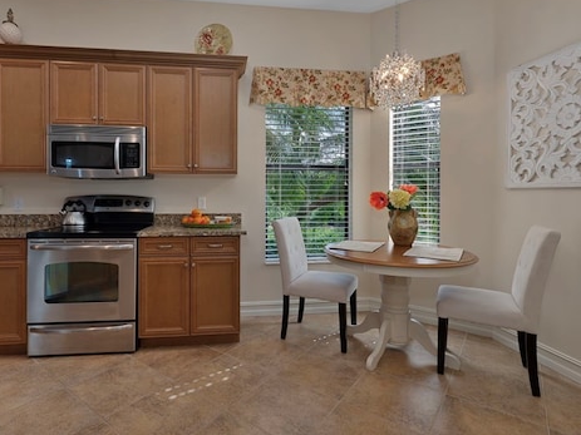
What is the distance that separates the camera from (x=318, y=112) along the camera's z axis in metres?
3.73

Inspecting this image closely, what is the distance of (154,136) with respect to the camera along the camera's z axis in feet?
9.70

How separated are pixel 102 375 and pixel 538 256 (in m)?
2.79

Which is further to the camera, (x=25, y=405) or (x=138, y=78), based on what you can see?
(x=138, y=78)

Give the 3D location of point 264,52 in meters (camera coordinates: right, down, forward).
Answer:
(-0.26, -1.61, 3.50)

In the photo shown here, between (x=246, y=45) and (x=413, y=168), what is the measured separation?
2.00 m

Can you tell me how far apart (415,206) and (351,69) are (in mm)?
1498

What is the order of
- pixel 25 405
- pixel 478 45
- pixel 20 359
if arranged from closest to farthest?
1. pixel 25 405
2. pixel 20 359
3. pixel 478 45

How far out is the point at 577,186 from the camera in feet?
8.25

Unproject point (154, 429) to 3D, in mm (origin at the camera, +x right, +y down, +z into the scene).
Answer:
(-697, 1078, 1886)

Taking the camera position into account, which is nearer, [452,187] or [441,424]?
[441,424]

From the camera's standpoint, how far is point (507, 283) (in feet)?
10.3

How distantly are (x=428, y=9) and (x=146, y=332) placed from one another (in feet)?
12.2

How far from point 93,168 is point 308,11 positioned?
2.52 metres

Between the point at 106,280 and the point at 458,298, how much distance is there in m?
2.47

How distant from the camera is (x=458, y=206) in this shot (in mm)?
3426

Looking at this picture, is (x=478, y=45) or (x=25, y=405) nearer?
(x=25, y=405)

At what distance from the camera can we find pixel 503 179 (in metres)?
3.13

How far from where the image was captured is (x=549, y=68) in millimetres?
2676

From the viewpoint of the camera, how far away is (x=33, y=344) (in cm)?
258

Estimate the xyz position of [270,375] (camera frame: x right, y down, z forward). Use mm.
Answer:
(-143, 1036, 2482)

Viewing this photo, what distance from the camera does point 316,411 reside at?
2.10 meters

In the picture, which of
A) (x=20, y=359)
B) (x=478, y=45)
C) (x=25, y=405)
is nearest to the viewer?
(x=25, y=405)
